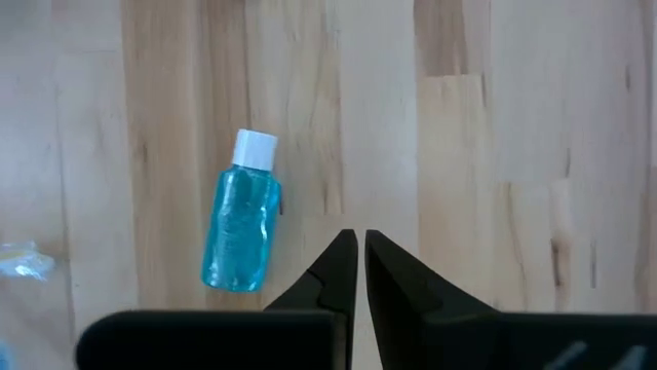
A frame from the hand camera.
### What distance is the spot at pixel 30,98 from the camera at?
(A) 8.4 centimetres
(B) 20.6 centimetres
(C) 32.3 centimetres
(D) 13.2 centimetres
B

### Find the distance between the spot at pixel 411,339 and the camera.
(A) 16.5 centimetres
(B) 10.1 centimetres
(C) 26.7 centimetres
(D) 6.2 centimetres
D

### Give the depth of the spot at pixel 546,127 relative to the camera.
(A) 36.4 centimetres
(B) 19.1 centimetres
B

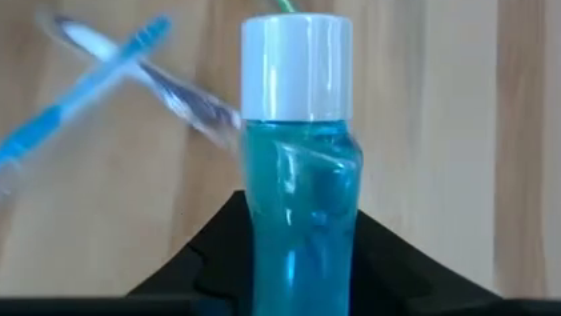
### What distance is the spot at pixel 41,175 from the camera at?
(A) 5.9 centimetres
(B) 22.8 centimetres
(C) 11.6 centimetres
B

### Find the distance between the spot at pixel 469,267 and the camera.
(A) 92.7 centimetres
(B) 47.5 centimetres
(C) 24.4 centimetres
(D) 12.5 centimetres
C

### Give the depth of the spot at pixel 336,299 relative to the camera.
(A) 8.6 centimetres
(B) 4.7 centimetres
A

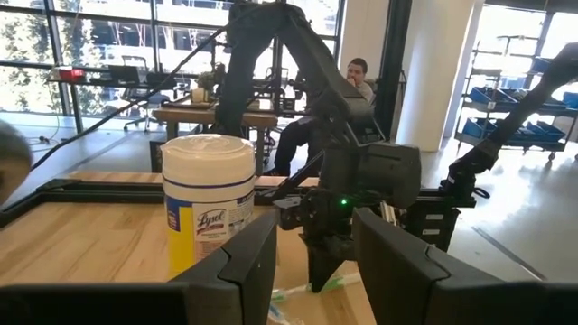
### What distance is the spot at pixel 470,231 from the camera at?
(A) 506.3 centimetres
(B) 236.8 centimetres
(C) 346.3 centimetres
B

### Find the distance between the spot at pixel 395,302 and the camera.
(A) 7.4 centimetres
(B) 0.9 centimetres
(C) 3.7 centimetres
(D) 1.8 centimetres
A

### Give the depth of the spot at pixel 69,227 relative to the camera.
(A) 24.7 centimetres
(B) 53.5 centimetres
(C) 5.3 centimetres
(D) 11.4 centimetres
B

